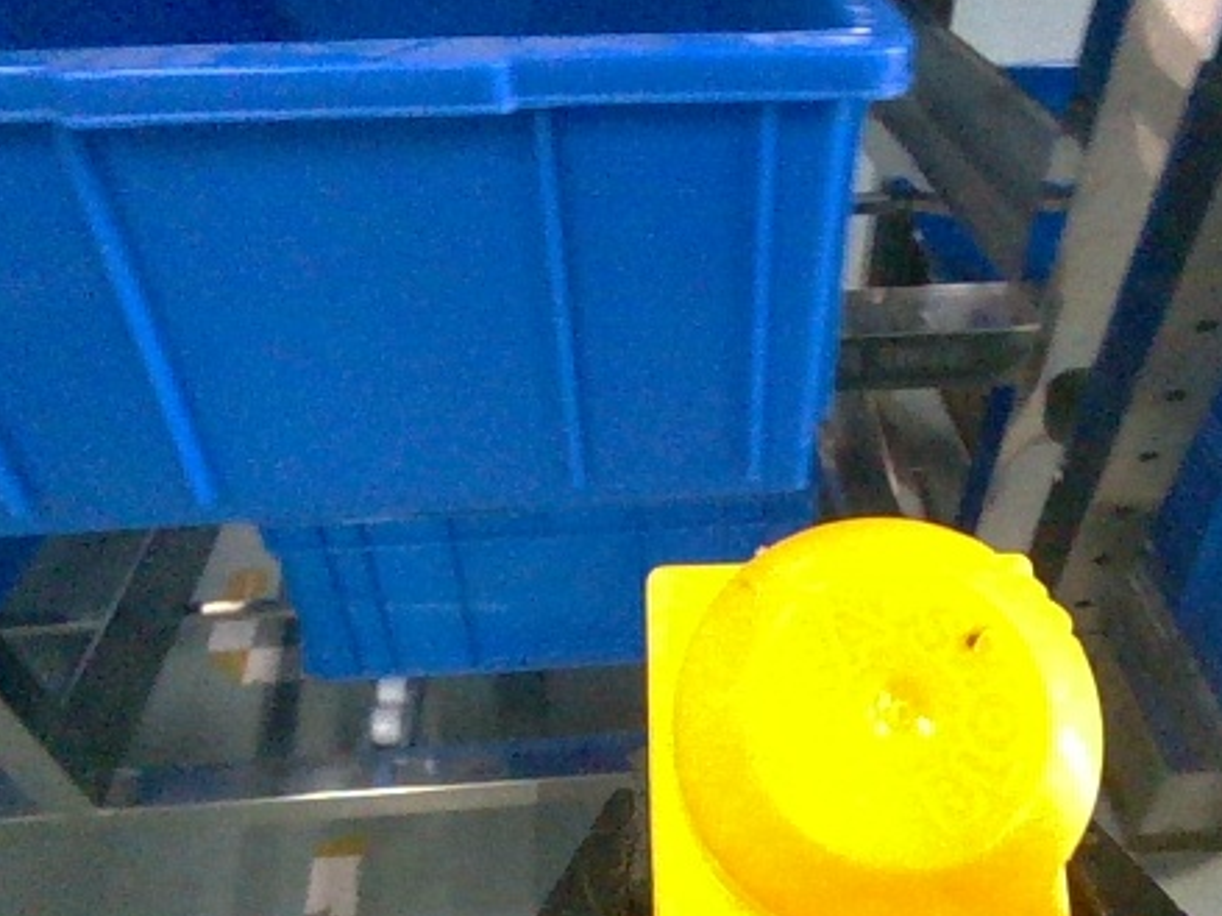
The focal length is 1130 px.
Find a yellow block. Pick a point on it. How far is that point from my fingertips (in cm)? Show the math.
Where the fingertips would meet: pixel (828, 836), depth ≈ 10.0 cm
Yellow block: pixel (875, 833), depth ≈ 7.1 cm
Ahead = object depth - fingertip depth = 7.1 - 10.0 = -2.9 cm
Right of the fingertips ≈ 0.0 cm
Down from the fingertips ≈ -0.7 cm
Total distance = √(ahead² + right² + down²) = √((-2.9)² + 0.0² + (-0.7)²) = 3.0 cm
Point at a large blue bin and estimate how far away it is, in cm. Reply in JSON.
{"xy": [346, 224], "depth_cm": 34.8}
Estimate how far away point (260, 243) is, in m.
0.351
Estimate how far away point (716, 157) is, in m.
0.341
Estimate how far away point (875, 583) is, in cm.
7.6
